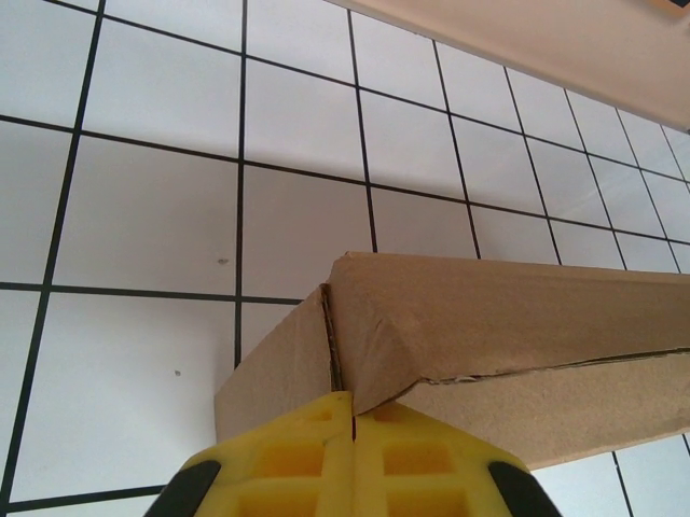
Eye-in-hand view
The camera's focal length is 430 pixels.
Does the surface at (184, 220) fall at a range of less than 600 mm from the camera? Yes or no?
yes
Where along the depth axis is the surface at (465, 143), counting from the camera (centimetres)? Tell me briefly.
The surface at (465, 143) sits 40.8 cm from the camera.
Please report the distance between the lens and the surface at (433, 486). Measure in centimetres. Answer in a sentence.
The camera sees the surface at (433, 486) at a depth of 5.9 cm.
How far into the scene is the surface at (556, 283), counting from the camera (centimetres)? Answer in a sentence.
The distance from the camera to the surface at (556, 283) is 13.9 cm.
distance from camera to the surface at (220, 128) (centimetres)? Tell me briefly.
The surface at (220, 128) is at a depth of 30.0 cm.
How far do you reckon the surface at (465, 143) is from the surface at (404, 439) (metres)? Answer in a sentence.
In the real scene, the surface at (465, 143) and the surface at (404, 439) are separated by 0.381 m, point to point.
